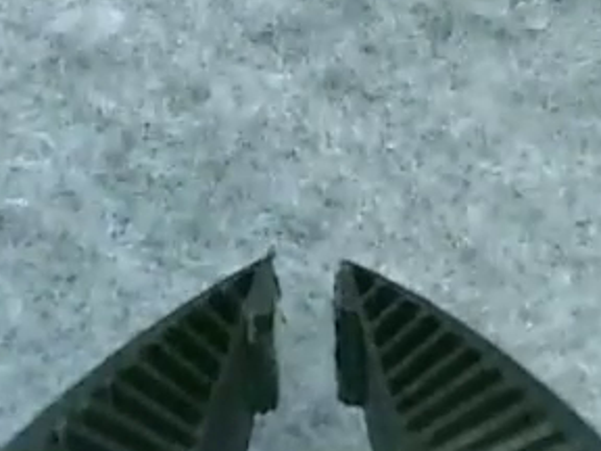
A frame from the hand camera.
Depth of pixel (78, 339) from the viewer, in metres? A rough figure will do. It's about 0.14 m away.
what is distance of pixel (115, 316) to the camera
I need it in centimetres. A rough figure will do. I'd estimate 14 cm.
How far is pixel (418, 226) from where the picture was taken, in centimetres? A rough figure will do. Close to 13 cm.
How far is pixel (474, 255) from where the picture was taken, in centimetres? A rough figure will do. It's 13 cm away.
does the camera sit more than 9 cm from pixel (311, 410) Yes.
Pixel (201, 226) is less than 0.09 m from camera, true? No.
